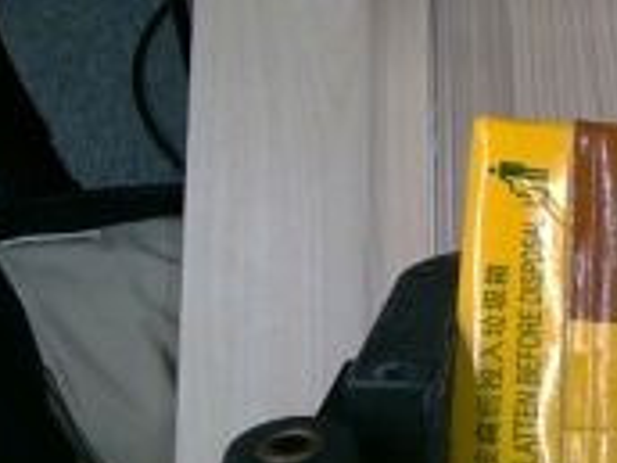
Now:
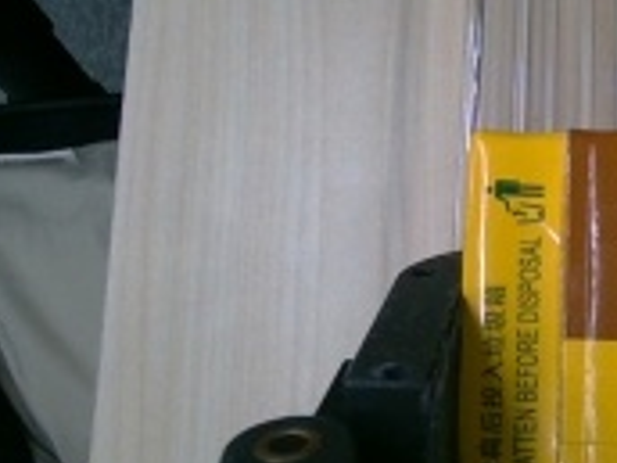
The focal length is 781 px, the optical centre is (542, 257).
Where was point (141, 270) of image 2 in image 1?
[206, 298]
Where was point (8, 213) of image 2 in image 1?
[56, 278]
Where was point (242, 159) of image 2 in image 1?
[270, 225]
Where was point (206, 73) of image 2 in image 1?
[242, 171]
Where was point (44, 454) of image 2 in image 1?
[85, 461]
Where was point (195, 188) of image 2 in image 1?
[239, 244]
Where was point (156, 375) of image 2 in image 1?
[220, 363]
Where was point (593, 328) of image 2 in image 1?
moved
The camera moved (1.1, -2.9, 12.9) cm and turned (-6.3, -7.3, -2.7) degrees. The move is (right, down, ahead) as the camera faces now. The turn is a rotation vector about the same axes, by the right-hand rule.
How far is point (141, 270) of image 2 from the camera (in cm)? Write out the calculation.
In image 1: (206, 298)
Lens distortion: small
Without the rotation = (206, 298) rotated by (6.3, 7.3, 2.7) degrees = (319, 199)
Disparity in x = 319 - 141 = 178 px
Pixels from centre = 319 - 542 = -223 px
Depth = (focal length · move right - pixels from centre · move ahead) / disparity = (781 · 1.1 - (-223) · 12.9) / 178 = (859.1 - (-2876.7)) / 178 = 3735.8 / 178 = 21.0 cm
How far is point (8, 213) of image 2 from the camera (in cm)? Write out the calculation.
In image 1: (56, 278)
Lens distortion: small
Without the rotation = (56, 278) rotated by (6.3, 7.3, 2.7) degrees = (184, 174)
Disparity in x = 184 - 8 = 176 px
Pixels from centre = 184 - 542 = -358 px
Depth = (focal length · move right - pixels from centre · move ahead) / disparity = (781 · 1.1 - (-358) · 12.9) / 176 = (859.1 - (-4618.2)) / 176 = 5477.3 / 176 = 31.1 cm
